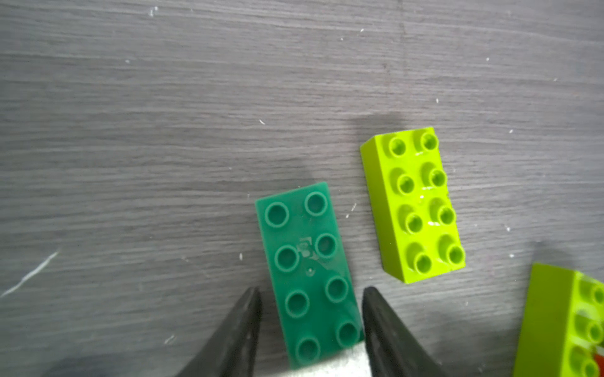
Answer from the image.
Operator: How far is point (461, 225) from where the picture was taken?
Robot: ~5 inches.
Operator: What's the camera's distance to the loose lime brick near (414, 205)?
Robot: ~4 inches.
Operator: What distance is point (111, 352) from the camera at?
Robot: ~3 inches.
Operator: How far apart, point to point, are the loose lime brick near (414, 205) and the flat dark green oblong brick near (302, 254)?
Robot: ~2 inches.
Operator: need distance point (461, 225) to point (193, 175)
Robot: ~6 inches.
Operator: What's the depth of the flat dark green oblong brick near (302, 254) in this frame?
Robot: ~3 inches.
